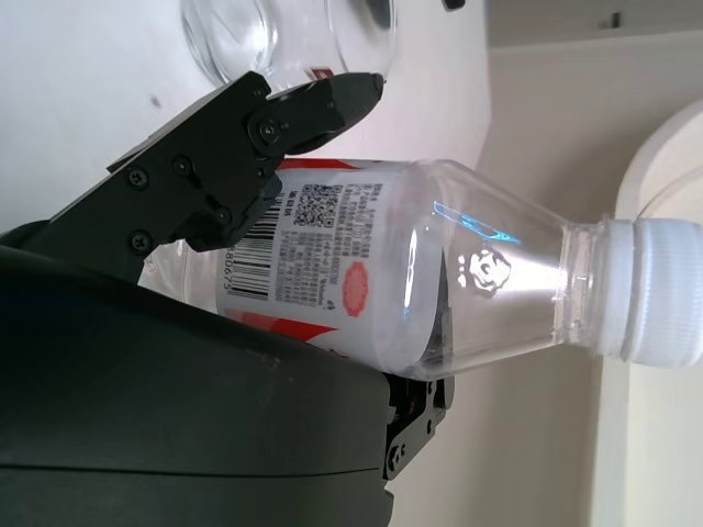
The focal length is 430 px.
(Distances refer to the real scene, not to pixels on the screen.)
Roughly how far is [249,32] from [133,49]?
7.4 cm

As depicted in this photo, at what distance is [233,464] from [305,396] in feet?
0.05

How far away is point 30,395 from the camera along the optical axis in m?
0.04

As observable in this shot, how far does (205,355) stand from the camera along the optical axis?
0.192 ft

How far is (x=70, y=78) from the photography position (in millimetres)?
154

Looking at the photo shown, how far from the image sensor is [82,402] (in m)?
0.05

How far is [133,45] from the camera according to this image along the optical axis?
0.17 meters

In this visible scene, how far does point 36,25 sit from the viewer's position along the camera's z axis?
5.59 inches

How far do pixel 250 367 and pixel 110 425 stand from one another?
20mm

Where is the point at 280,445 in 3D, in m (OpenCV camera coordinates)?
(-0.013, 0.029, 0.069)

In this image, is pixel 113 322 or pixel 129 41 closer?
pixel 113 322

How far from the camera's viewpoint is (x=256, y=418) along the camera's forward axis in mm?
65

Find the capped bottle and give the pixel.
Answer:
(439, 276)

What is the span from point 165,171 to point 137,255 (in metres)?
0.01

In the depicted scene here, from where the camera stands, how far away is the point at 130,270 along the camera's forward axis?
6.9cm

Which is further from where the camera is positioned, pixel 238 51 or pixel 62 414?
pixel 238 51

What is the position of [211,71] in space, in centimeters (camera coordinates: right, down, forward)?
(-7.3, -9.5, 21.0)
